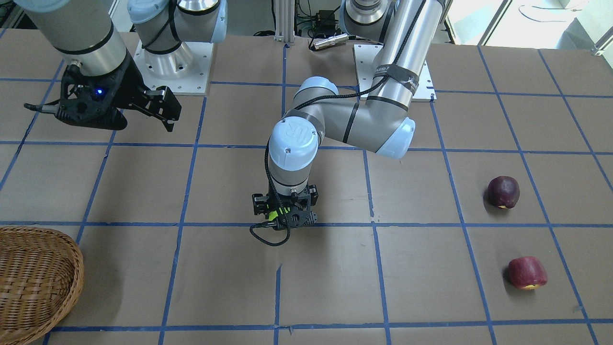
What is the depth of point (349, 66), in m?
1.148
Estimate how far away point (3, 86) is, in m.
1.036
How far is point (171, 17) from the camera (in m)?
0.907
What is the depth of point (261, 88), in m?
1.083
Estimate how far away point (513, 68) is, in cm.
118.4
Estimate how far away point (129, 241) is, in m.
0.814
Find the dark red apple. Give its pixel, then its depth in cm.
(505, 193), 85.9 cm
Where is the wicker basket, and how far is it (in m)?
(41, 270), 0.751 m
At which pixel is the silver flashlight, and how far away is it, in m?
(334, 39), 1.192 m
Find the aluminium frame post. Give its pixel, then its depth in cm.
(284, 27), 114.5 cm
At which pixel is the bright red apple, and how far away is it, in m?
(525, 273), 0.755 m
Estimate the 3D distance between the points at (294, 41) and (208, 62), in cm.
31.2
